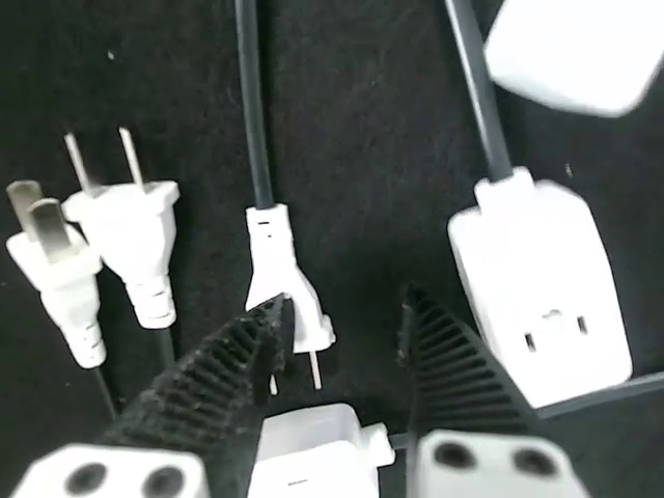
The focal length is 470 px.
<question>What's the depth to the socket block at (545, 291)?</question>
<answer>102mm</answer>
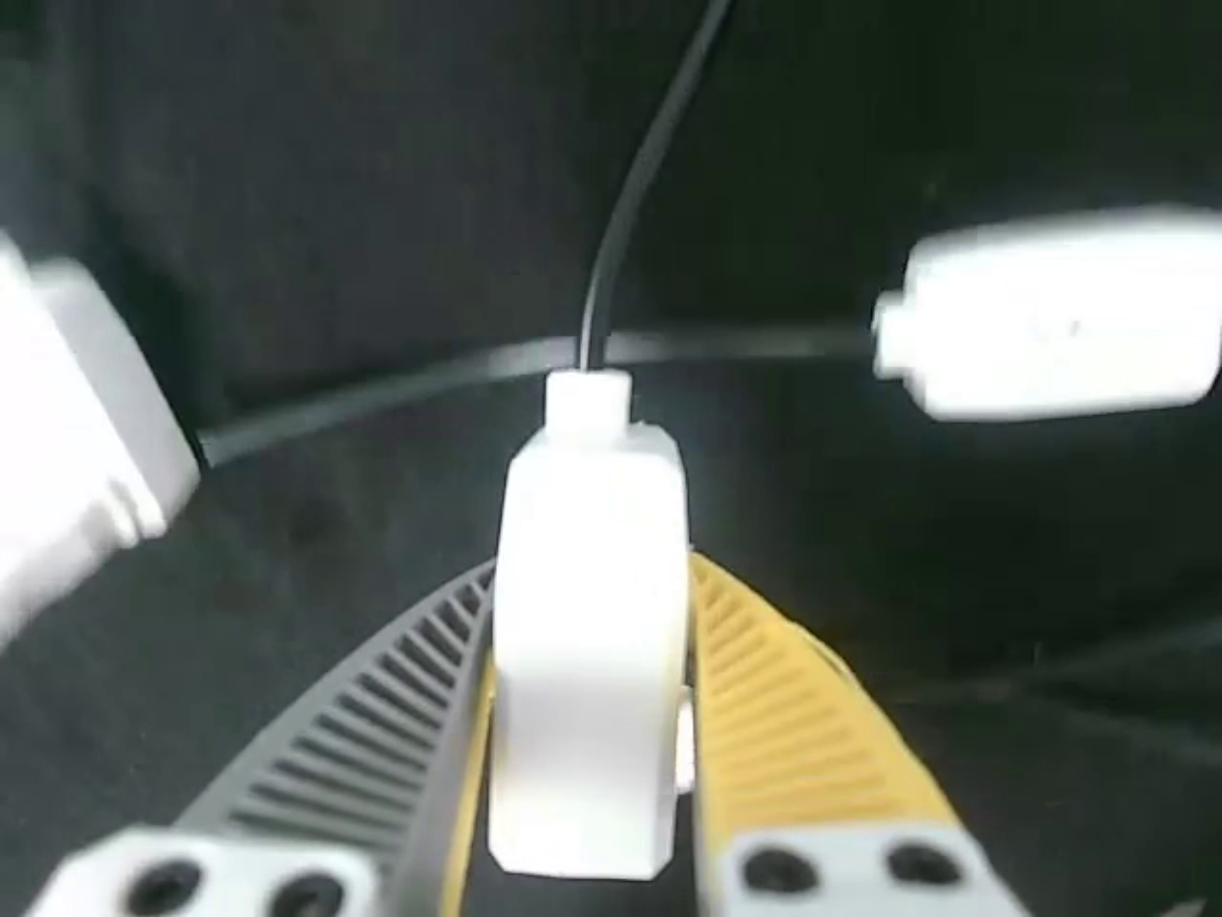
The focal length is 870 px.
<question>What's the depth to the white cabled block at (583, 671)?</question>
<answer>108mm</answer>
